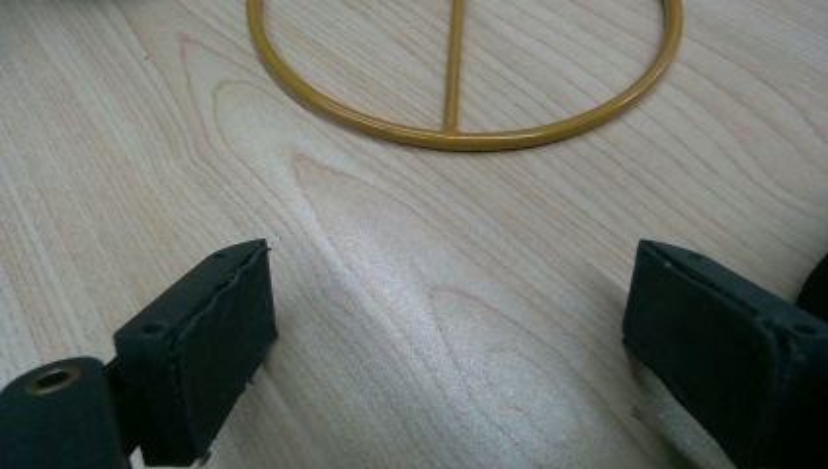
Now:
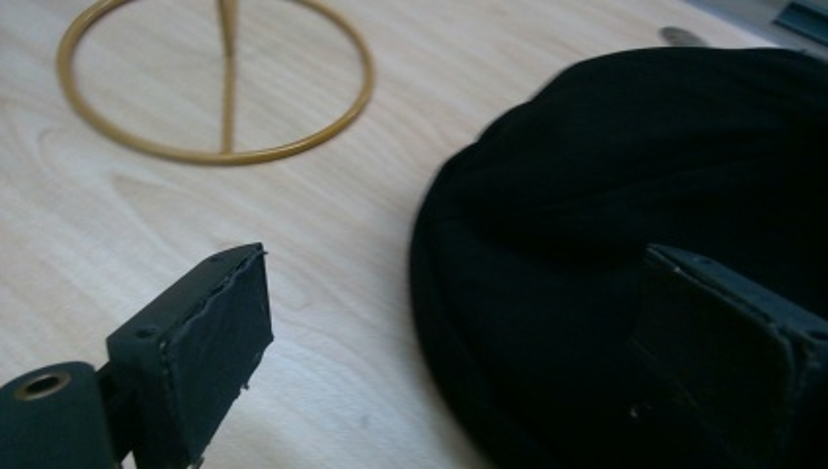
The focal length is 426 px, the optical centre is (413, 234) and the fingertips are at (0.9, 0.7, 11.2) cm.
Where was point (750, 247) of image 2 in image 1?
out of view
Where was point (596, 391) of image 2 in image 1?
out of view
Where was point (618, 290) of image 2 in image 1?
out of view
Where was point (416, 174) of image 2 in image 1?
[770, 199]
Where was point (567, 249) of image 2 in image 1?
out of view
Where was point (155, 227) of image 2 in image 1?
[338, 243]
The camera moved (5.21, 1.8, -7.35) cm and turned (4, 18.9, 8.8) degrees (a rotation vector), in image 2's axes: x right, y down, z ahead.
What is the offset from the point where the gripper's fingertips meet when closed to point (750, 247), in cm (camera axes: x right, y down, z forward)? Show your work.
Same point in image 1: out of view, so can't triangulate
Estimated depth ≈ 10.6 cm
Right of the camera = (x - centre x) · depth / focal length = (750 - 413) · 10.6 / 426 = 8.4 cm
Down from the camera = (y - centre y) · depth / focal length = (247 - 234) · 10.6 / 426 = 0.3 cm
Offset = (right, down, depth) - fingertips = (8.4, 0.3, 10.6) - (0.9, 0.7, 11.2) = (7.5, -0.4, -0.6) cm
Between the fingers? no
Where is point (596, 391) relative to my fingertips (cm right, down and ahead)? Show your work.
Same point in image 1: out of view, so can't triangulate
Estimated depth ≈ 11.0 cm
Right of the camera = (x - centre x) · depth / focal length = (596 - 413) · 11.0 / 426 = 4.7 cm
Down from the camera = (y - centre y) · depth / focal length = (391 - 234) · 11.0 / 426 = 4.1 cm
Offset = (right, down, depth) - fingertips = (4.7, 4.1, 11.0) - (0.9, 0.7, 11.2) = (3.8, 3.4, -0.2) cm
Between the fingers? no
